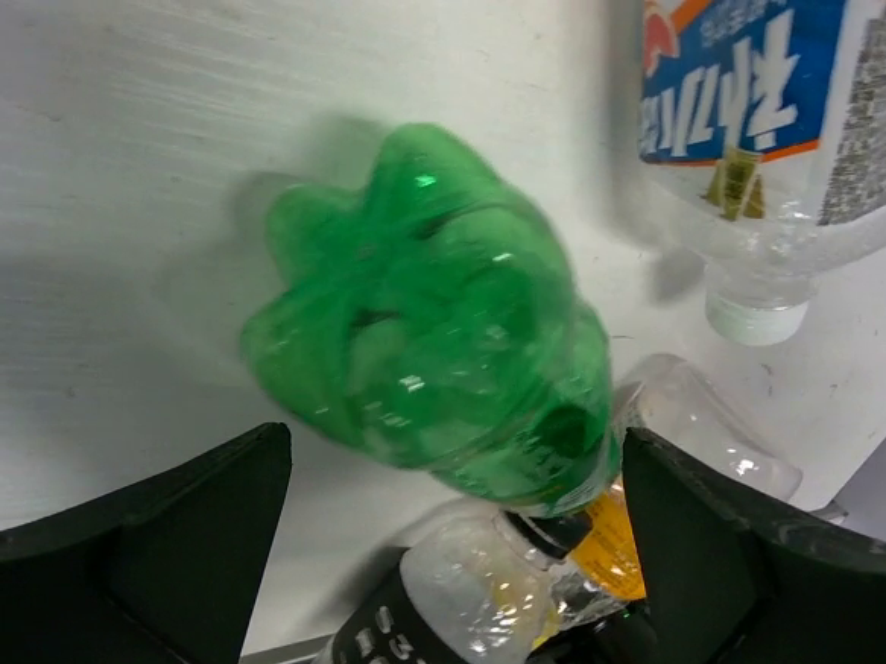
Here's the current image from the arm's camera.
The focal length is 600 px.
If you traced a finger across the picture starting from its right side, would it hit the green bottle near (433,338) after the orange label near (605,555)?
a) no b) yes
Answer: b) yes
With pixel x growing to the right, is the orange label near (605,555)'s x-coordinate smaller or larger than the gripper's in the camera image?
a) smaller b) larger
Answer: b) larger
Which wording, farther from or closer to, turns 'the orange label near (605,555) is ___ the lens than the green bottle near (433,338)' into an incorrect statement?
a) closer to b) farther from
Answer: a) closer to
